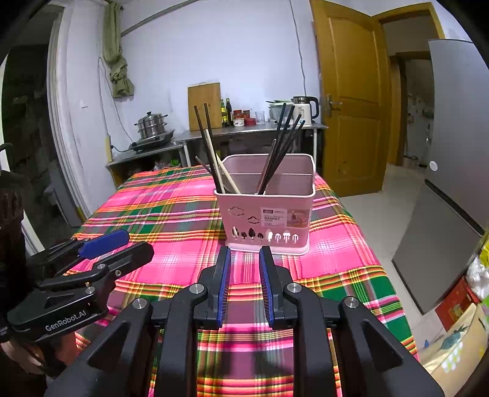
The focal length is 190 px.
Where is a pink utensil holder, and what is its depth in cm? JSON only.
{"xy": [275, 218], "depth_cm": 27.0}
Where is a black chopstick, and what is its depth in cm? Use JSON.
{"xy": [202, 134], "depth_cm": 25.1}
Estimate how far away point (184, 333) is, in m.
0.052
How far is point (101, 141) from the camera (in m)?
1.162
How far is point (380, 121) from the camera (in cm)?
131.2
